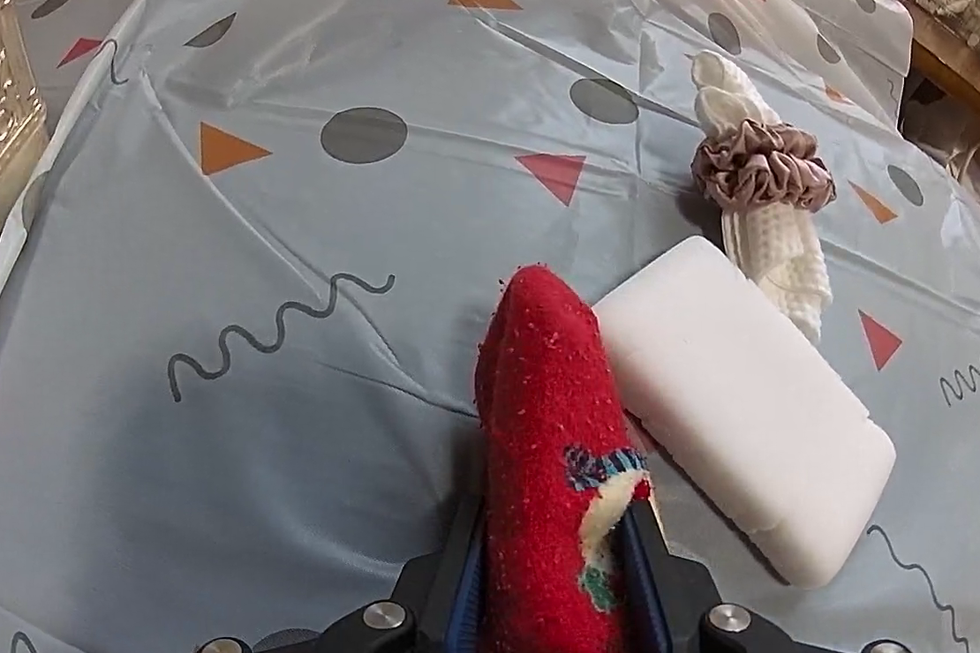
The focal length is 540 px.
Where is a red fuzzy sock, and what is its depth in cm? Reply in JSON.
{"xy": [550, 484], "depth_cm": 10.0}
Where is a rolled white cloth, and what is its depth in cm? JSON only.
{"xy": [777, 256], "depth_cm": 17.0}
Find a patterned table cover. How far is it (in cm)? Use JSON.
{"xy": [255, 460], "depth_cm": 11.5}
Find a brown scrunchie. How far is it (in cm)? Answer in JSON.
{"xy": [762, 172], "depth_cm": 16.6}
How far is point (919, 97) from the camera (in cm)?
62.9
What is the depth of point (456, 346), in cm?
14.4
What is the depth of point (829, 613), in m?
0.134
